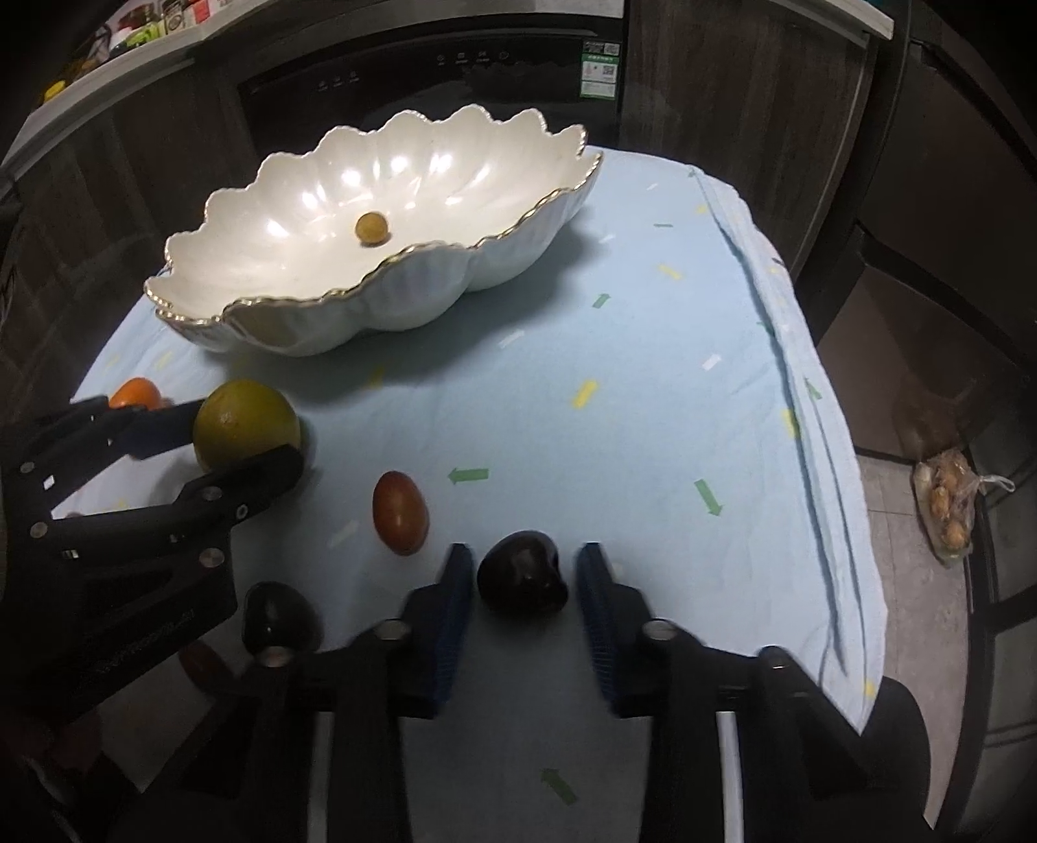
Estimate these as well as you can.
Input: If the robot picked up the cloth at (639,393), would it need to carry it left or right to reach the white scalloped bowl at (473,194)?
Output: Left
Input: To land on the white scalloped bowl at (473,194), should the cloth at (639,393) move up or down on screen?
Output: Up
Input: Does the dark fruit at (520,581) measure under 1 centimeter across?
Output: No
